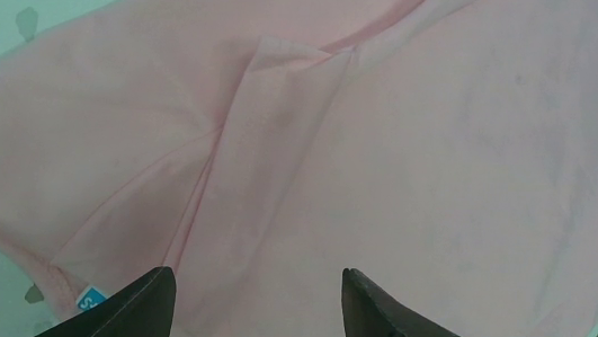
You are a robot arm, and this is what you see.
In this image, how far are the gripper's fingertips from the pink cloth near x=398, y=105?
A. 16.2 centimeters B. 35.0 centimeters C. 7.5 centimeters
Answer: A
